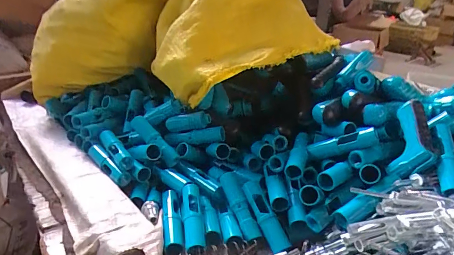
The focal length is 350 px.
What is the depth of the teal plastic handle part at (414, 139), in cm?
57.1
